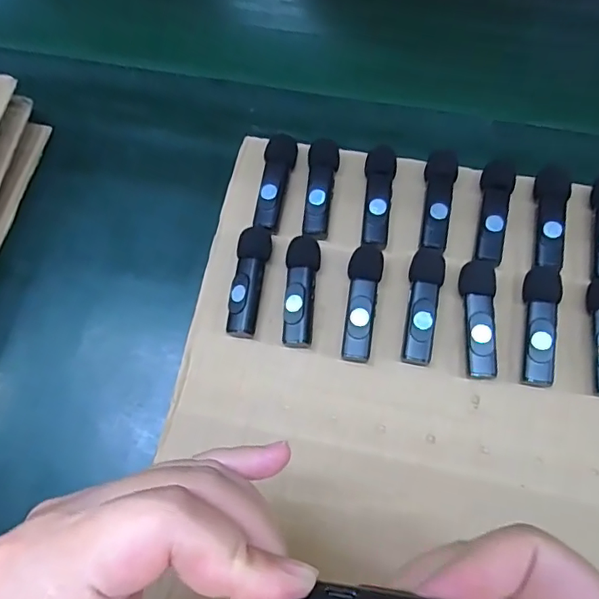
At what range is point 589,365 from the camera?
0.284 meters

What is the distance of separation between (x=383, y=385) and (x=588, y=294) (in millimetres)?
126

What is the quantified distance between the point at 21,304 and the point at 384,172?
24.6 centimetres

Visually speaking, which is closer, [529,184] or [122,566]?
[122,566]

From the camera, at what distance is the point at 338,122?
1.215 feet

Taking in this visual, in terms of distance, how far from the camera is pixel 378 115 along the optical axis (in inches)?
14.65

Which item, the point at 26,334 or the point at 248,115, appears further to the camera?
the point at 248,115

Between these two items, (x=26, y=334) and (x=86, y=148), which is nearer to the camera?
(x=26, y=334)

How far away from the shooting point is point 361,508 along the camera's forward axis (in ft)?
0.890

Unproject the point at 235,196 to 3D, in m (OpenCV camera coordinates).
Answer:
(-0.041, -0.065, 0.334)

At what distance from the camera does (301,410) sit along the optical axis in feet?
0.951

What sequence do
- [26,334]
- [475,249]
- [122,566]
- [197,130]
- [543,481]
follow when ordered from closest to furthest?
[122,566]
[543,481]
[475,249]
[26,334]
[197,130]

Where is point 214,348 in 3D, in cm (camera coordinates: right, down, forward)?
(-4.9, 2.8, 30.2)

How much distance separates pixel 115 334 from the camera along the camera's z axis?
0.347m

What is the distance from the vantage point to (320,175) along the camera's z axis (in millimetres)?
320

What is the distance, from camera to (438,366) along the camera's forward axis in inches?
11.47

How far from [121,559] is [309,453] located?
16.5 cm

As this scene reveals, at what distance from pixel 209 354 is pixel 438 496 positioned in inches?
5.65

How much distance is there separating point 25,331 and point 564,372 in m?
0.325

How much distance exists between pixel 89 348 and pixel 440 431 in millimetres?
224

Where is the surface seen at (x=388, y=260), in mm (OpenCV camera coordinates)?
(53, -23, 313)

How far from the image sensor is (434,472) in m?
0.274

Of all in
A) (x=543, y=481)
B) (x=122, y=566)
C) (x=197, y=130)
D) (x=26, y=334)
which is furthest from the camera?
(x=197, y=130)
